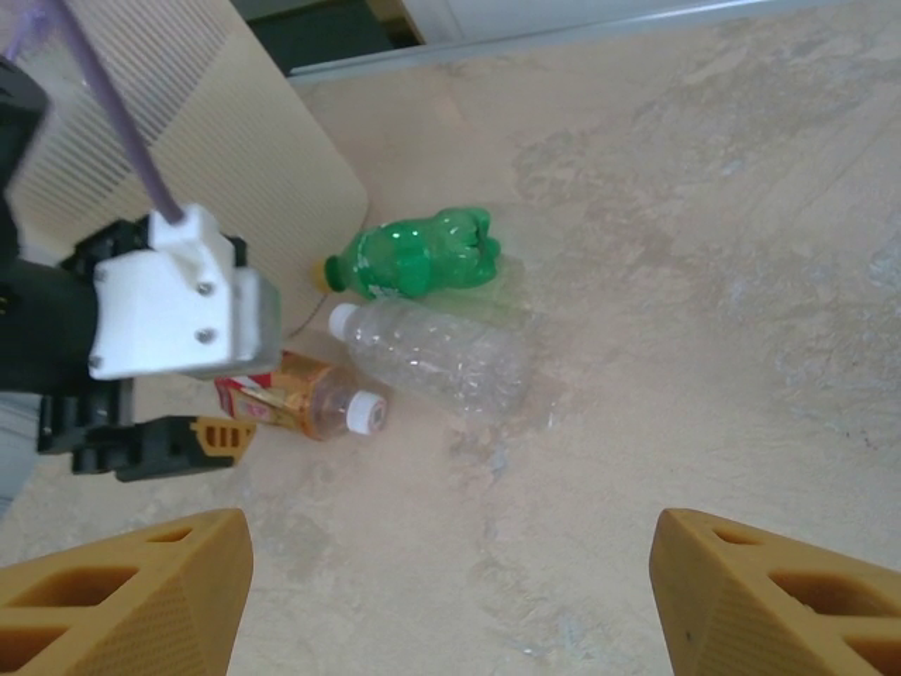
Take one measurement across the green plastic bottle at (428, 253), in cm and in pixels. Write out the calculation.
Actual size: about 15.5 cm
Endpoints: (317, 274), (497, 241)
Size in pixels = sqrt((497 - 317)^2 + (274 - 241)^2) = 183 px
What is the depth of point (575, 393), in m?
0.360
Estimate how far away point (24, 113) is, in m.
0.173
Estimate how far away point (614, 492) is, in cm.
32.0
